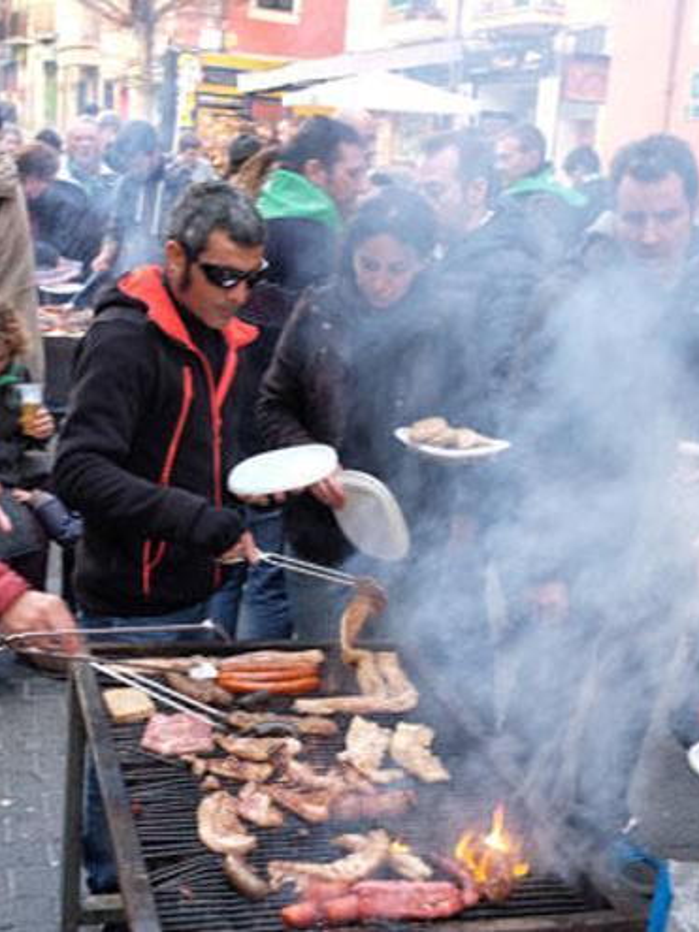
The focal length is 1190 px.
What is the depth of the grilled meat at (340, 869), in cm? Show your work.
Edges: (271, 886), (391, 842)
Real size ≈ 29.9 cm
Apparent size = √((391 − 271)² + (886 − 842)²) = 128 px
Distance = focal length × real size ÷ apparent size = 1190 × 29.9 ÷ 128 = 278.0 cm
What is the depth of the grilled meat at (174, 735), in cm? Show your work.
Edges: (142, 735), (216, 735)
Real size ≈ 20.3 cm
Apparent size = 216 − 142 = 74 px
Distance = focal length × real size ÷ apparent size = 1190 × 20.3 ÷ 74 = 326.4 cm
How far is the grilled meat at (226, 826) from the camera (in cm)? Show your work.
Edges: (226, 791), (226, 855)
Real size ≈ 15.5 cm
Apparent size = 855 − 791 = 64 px
Distance = focal length × real size ÷ apparent size = 1190 × 15.5 ÷ 64 = 288.2 cm
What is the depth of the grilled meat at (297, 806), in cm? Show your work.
Edges: (264, 789), (330, 799)
Real size ≈ 17.2 cm
Apparent size = √((330 − 264)² + (799 − 789)²) = 67 px
Distance = focal length × real size ÷ apparent size = 1190 × 17.2 ÷ 67 = 305.5 cm
